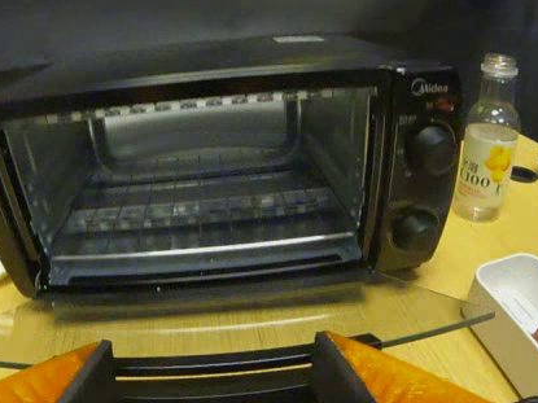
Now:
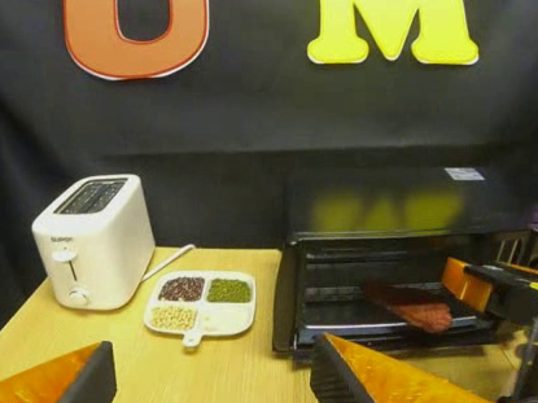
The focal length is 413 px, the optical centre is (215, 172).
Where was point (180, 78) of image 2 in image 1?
out of view
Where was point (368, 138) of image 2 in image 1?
[192, 36]
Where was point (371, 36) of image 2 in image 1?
out of view
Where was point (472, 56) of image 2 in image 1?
out of view
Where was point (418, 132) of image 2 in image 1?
[258, 27]
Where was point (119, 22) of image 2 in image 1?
out of view
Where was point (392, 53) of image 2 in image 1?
out of view
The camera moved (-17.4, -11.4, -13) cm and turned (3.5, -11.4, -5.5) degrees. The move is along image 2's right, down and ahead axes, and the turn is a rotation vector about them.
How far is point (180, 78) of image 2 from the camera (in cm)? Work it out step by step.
In image 1: out of view, so can't triangulate
Estimated depth ≈ 71.3 cm
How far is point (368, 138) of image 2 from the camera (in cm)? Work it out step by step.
In image 1: (192, 36)
Lens distortion: too large to triangulate
Estimated depth ≈ 70.6 cm
